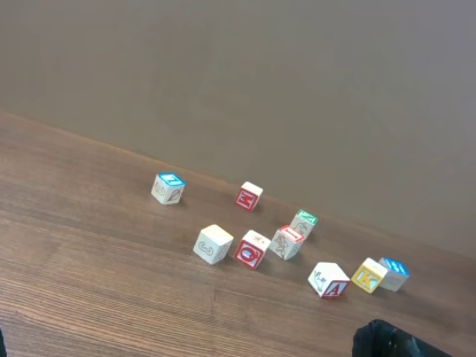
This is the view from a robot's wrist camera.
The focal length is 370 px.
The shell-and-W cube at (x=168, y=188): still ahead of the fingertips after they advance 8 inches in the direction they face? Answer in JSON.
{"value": true}
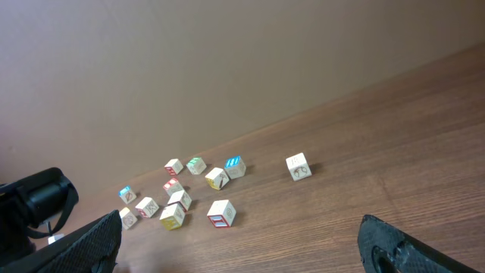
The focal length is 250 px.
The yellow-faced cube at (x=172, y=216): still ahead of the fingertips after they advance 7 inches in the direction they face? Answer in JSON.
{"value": true}
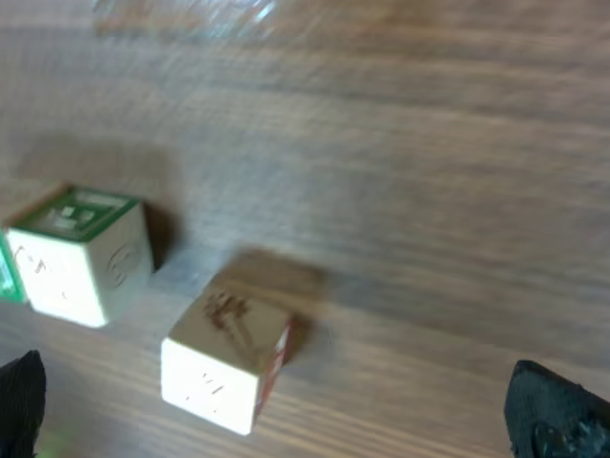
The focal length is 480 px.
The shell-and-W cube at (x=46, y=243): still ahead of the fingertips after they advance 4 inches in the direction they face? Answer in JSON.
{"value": false}
